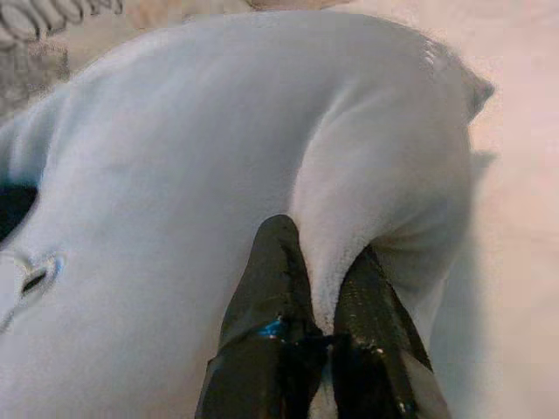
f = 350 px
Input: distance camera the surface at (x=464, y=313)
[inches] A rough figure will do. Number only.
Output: 10
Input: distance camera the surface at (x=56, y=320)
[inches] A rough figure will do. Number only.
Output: 4
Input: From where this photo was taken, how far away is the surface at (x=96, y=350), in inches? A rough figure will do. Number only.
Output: 3
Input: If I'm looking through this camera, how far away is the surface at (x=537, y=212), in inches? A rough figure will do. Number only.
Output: 11
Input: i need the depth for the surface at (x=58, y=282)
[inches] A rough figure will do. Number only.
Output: 4
